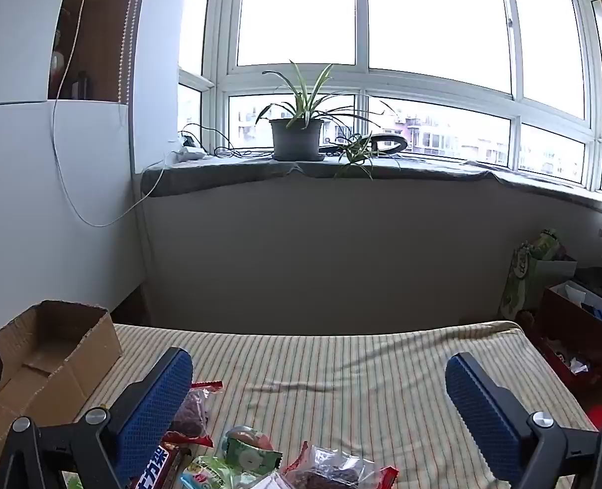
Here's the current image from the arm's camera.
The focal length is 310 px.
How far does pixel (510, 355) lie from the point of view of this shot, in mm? Roughly 309mm.
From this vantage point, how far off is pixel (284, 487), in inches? Roughly 6.3in.
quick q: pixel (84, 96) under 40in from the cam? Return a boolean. True
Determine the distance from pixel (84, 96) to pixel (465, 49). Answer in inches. Roughly 67.6in.
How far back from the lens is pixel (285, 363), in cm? Roughly 33.6cm.
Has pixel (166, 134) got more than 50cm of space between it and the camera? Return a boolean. True
